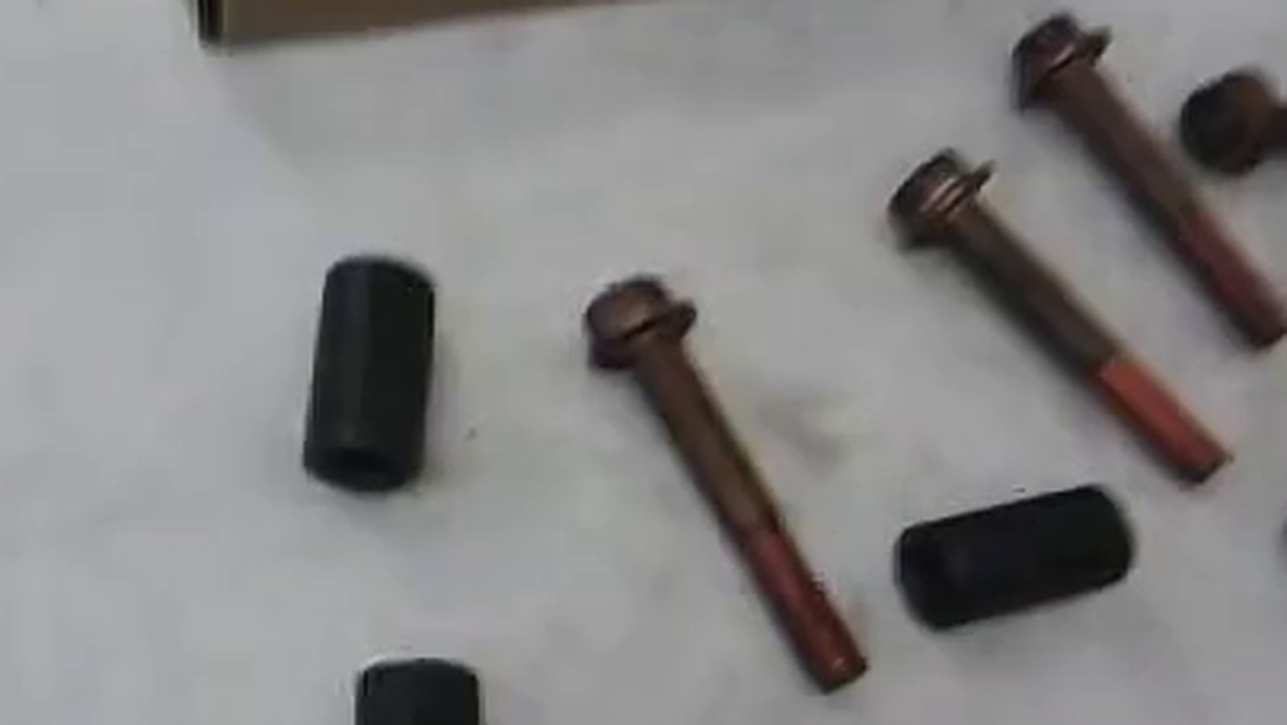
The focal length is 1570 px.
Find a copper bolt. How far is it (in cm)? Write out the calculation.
Position in the image: (940, 212)
Edge pixels: (915, 173), (1213, 471)
Apparent size = √((1213 - 915)² + (471 - 173)²) = 421 px
True size ≈ 7.3 cm
Depth = focal length × true size / apparent size = 1570 × 7.3 / 421 = 27.2 cm
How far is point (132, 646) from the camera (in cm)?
22.5
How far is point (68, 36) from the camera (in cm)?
26.8
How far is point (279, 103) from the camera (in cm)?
27.1
